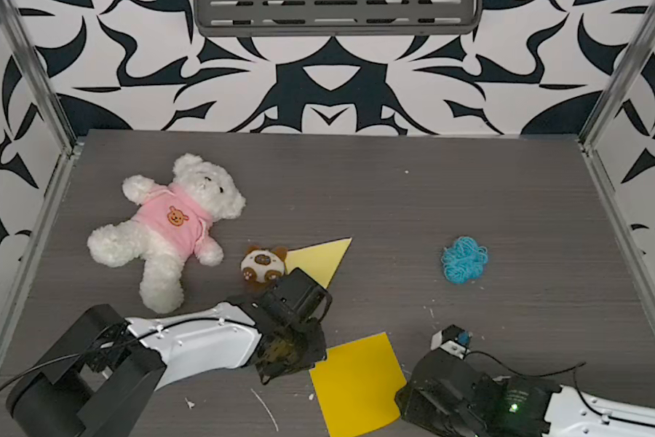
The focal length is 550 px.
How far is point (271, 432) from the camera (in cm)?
84.3
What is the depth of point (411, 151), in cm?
124.9
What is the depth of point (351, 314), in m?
0.971
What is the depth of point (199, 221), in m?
0.999
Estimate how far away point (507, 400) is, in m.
0.618
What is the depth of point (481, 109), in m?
1.225
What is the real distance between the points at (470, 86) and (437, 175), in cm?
20.1
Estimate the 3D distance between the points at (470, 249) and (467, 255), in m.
0.016
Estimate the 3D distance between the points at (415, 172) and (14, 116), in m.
0.816
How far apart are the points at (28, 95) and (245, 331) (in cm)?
78.8
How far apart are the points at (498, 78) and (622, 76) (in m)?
0.241
